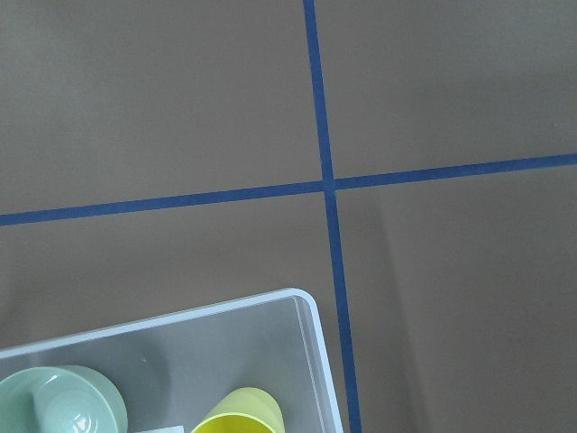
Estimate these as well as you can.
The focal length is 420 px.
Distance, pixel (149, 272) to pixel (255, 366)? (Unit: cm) 13 cm.
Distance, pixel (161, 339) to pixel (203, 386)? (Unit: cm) 6 cm.
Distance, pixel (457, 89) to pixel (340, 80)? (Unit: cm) 11 cm.
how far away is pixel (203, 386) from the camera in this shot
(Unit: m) 0.37 m.
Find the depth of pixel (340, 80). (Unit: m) 0.38 m.
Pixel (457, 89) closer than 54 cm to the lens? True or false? True.
